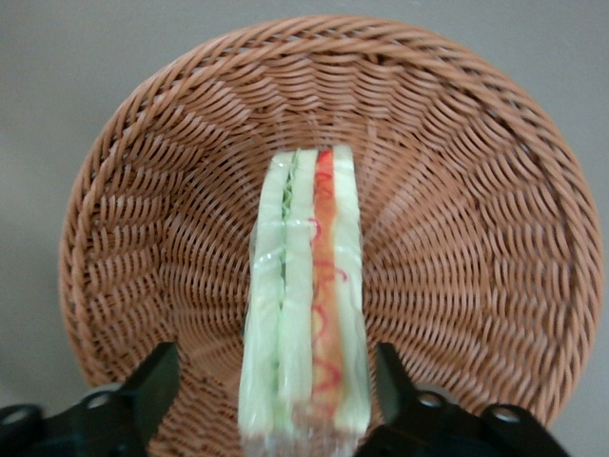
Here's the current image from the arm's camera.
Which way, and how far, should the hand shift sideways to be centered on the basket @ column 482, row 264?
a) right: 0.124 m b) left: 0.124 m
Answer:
a) right: 0.124 m
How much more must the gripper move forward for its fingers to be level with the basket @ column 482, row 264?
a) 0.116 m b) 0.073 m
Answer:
b) 0.073 m
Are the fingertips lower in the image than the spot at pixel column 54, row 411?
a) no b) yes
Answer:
a) no
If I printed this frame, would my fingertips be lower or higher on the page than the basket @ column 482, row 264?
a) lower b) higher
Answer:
a) lower
